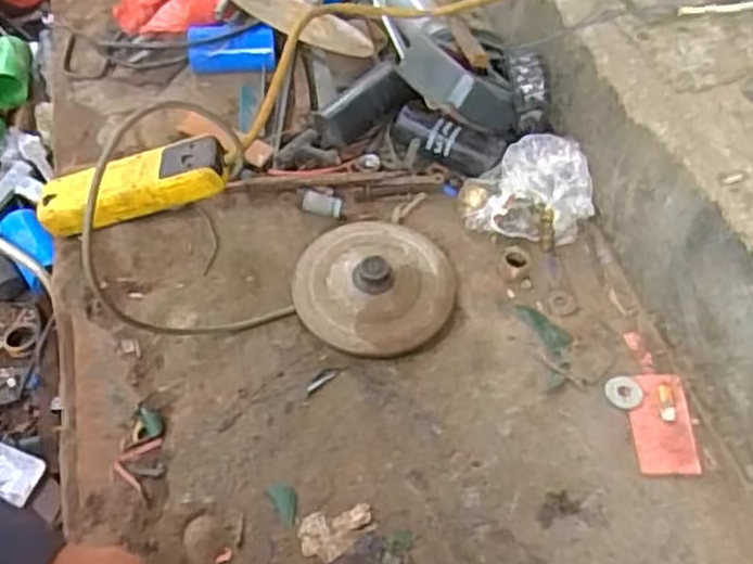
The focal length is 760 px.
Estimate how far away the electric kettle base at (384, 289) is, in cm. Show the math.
Opposite edges: (290, 289), (457, 289)
Actual size ≈ 14.9 cm
Size in the image = 457 - 290 = 167 px
Depth = focal length * actual size / size in the image = 760 * 14.9 / 167 = 67.8 cm
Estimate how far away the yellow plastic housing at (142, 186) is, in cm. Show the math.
Opposite edges: (36, 215), (222, 159)
Actual size ≈ 18.8 cm
Size in the image = sqrt((222 - 36)^2 + (215 - 159)^2) = 194 px
Depth = focal length * actual size / size in the image = 760 * 18.8 / 194 = 73.6 cm
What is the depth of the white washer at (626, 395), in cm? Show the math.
Opposite edges: (604, 393), (643, 393)
Actual size ≈ 3.3 cm
Size in the image = 643 - 604 = 39 px
Depth = focal length * actual size / size in the image = 760 * 3.3 / 39 = 64.3 cm
